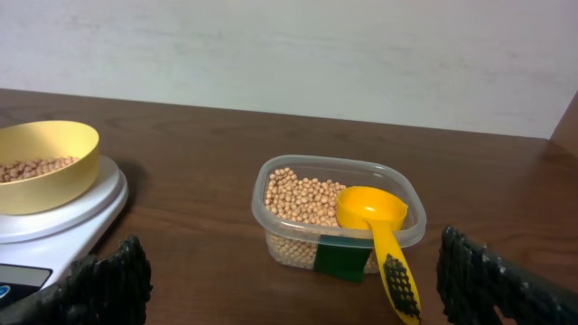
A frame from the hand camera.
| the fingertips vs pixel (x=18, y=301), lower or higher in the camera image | Higher |
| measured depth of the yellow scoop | 29 cm |
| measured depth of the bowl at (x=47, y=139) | 33 cm |
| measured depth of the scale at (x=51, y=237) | 27 cm |
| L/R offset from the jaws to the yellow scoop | Right 8 cm |
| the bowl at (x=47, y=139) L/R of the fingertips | Left |
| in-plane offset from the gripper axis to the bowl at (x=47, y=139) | Left 27 cm; down 4 cm |
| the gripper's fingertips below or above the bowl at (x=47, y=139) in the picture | Below |
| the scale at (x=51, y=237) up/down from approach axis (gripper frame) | Down 11 cm |
